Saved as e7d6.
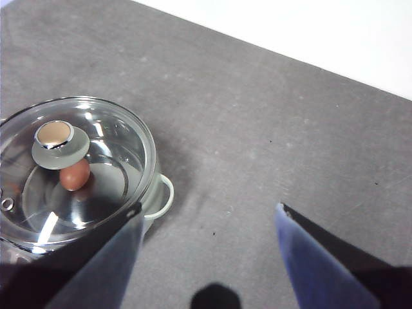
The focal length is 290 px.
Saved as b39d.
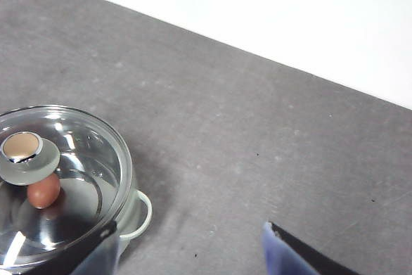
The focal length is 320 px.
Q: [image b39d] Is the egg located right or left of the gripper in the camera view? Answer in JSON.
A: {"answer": "left"}
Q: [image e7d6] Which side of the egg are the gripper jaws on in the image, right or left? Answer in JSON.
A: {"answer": "right"}
